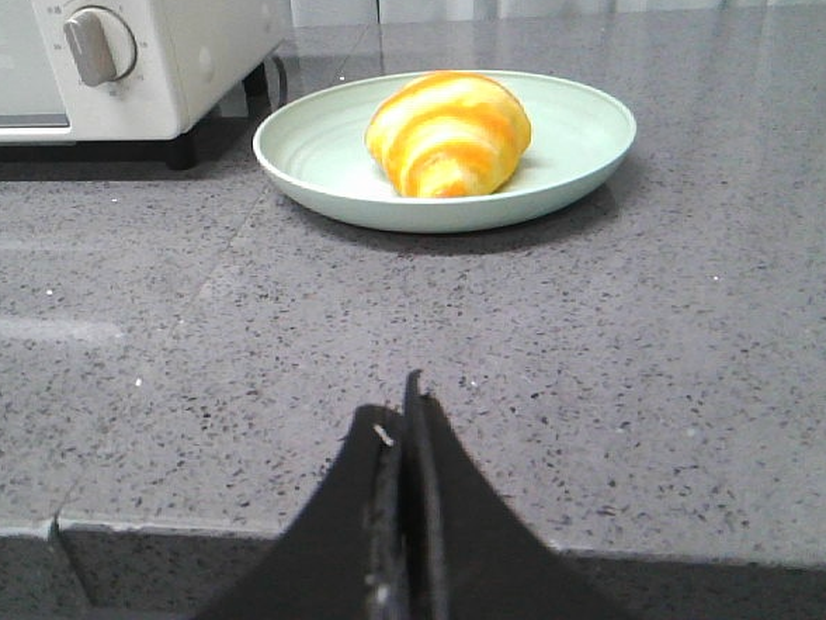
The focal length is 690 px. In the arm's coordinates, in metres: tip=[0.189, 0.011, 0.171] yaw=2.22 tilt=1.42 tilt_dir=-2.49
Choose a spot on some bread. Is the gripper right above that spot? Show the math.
Bread: pixel (451, 135)
Going straight down, the gripper lands: below the image
Error right in the image ≈ 0.025 m
Error up in the image ≈ 0.221 m
Image right, in the arm's axes = (cos(yaw), sin(yaw)) = (cos(2.22), sin(2.22)) = (-0.605, 0.797)
Image up, in the arm's axes = (-sin(yaw), cos(yaw)) = (-0.797, -0.605)
Move = error right × image right + error up × image up = 0.025 × (-0.605, 0.797) + 0.221 × (-0.797, -0.605) = (-0.191, -0.114) m
Target = tip + move = (0.189, 0.011) + (-0.191, -0.114) = (-0.002, -0.103) m
Length of the move = √((-0.191)² + (-0.114)²) = 0.222 m
Lined up (within 0.02 m)? 0.222 ≥ 0.02, so no
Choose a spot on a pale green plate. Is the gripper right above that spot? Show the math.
Pale green plate: pixel (308, 145)
Going straight down, the gripper lands: below the image
Error right in the image ≈ -0.053 m
Error up in the image ≈ 0.295 m
Image right, in the arm's axes = (cos(yaw), sin(yaw)) = (cos(2.22), sin(2.22)) = (-0.605, 0.797)
Image up, in the arm's axes = (-sin(yaw), cos(yaw)) = (-0.797, -0.605)
Move = error right × image right + error up × image up = -0.053 × (-0.605, 0.797) + 0.295 × (-0.797, -0.605) = (-0.203, -0.221) m
Target = tip + move = (0.189, 0.011) + (-0.203, -0.221) = (-0.014, -0.210) m
Length of the move = √((-0.203)² + (-0.221)²) = 0.300 m
Lined up (within 0.02 m)? 0.300 ≥ 0.02, so no
